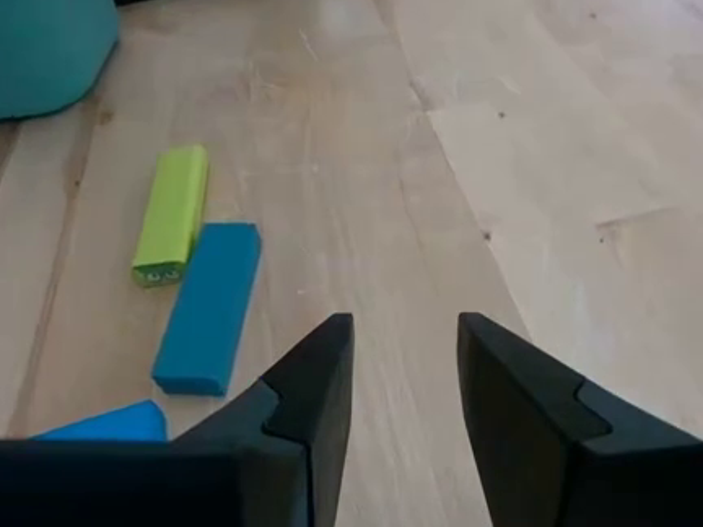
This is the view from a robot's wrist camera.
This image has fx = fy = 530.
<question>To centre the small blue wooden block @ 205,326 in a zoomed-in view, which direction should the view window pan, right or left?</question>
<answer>Left.</answer>
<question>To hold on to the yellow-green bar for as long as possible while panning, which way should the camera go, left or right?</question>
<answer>Left.</answer>
